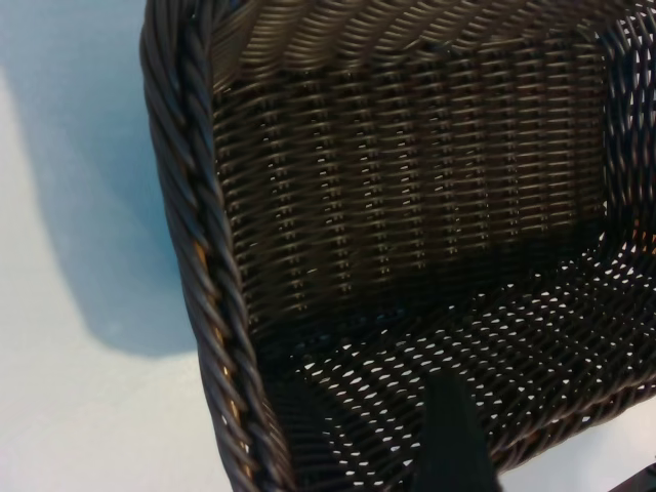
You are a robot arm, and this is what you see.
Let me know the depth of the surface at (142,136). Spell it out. five inches
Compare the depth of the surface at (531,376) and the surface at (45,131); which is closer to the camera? the surface at (45,131)
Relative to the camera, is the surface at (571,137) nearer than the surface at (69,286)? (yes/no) no
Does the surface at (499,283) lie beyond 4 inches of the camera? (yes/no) yes
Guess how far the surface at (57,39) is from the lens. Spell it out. five inches
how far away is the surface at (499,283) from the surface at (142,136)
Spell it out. five inches
